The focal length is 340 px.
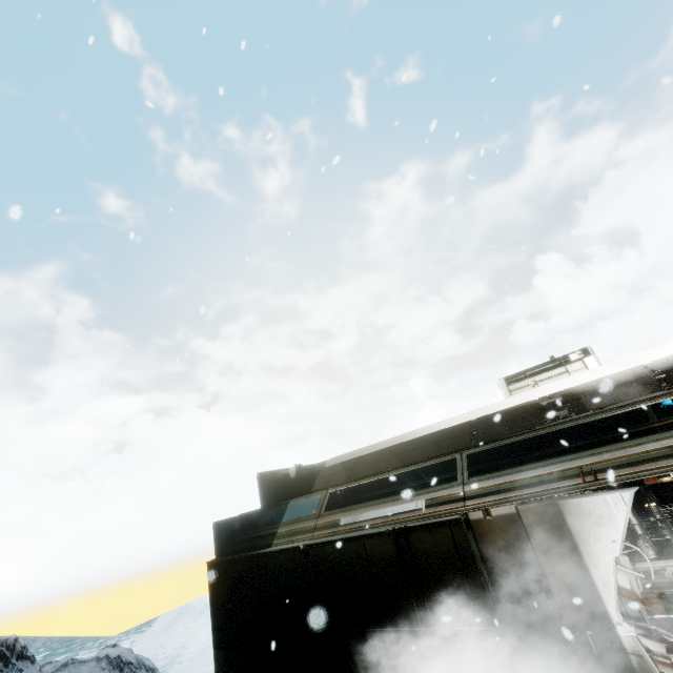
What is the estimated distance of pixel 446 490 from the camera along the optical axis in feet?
20.6

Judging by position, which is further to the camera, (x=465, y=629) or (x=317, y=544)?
(x=317, y=544)

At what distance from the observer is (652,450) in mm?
4695

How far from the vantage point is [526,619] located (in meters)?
4.93

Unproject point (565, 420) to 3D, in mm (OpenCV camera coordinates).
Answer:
(4487, 1640, 6602)

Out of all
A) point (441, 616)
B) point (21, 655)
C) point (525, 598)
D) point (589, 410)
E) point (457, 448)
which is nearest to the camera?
point (525, 598)

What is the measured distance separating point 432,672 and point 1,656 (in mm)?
10633

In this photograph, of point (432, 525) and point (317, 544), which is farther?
point (317, 544)

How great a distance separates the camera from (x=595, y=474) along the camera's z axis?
482 cm

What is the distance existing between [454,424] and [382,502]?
9.98ft

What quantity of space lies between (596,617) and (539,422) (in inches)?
136

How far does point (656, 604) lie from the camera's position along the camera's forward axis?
287 inches

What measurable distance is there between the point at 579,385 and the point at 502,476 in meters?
3.09

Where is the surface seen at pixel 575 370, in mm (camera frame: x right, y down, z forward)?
(6887, 984, 9688)

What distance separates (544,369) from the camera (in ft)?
33.4

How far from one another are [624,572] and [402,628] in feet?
11.7

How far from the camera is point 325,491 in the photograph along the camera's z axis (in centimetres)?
853

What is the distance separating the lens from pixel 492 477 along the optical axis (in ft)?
19.4

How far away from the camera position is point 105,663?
1123 centimetres

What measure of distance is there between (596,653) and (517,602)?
1038mm

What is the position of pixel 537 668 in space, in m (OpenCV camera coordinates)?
(2.85, 4.69, 4.76)

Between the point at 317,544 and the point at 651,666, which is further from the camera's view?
the point at 317,544

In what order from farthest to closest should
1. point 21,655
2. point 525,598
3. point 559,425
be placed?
point 21,655
point 559,425
point 525,598
